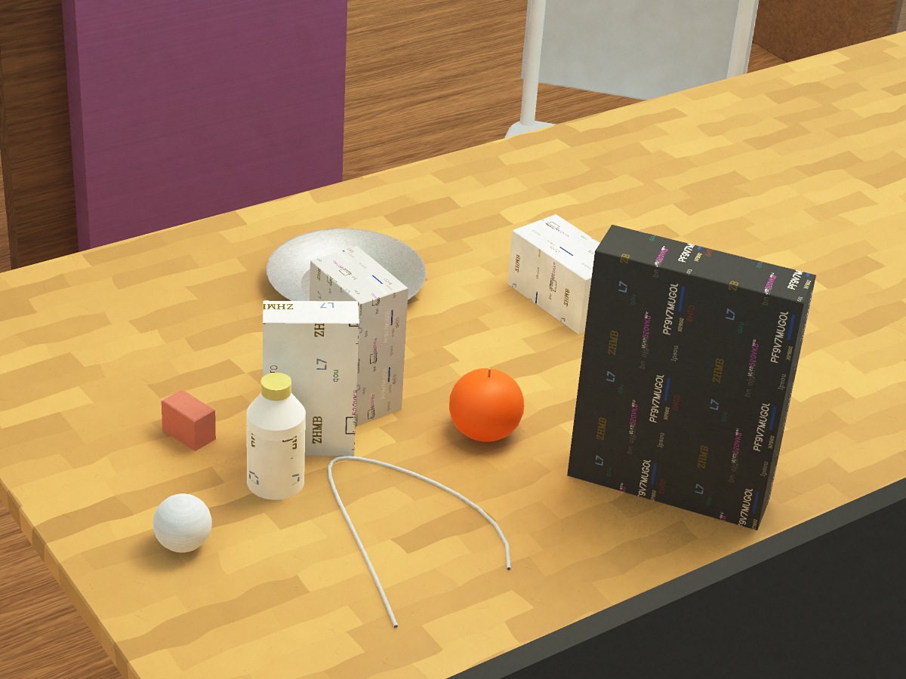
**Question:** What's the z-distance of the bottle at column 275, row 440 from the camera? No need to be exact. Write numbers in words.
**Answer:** One hundred seventy-eight centimetres

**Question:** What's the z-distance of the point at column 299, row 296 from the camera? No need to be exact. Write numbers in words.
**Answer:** Two hundred twelve centimetres

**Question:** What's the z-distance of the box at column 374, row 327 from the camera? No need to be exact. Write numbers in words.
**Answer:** One hundred eighty-seven centimetres

